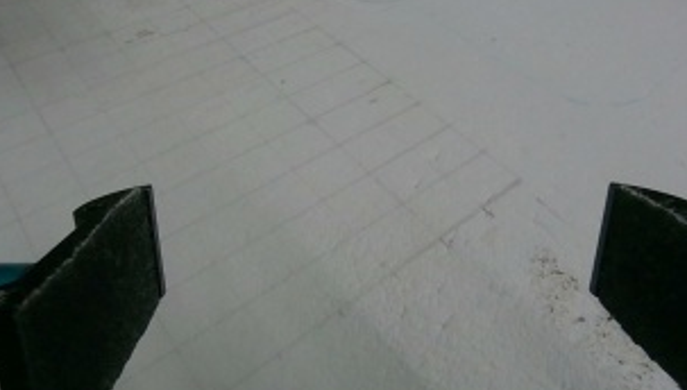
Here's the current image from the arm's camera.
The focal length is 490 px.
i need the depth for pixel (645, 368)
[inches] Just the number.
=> 6.2
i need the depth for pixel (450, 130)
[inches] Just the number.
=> 8.7
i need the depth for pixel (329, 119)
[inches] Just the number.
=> 8.7
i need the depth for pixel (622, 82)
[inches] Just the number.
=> 9.9
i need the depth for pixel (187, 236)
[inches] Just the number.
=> 7.0
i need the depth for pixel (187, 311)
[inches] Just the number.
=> 6.2
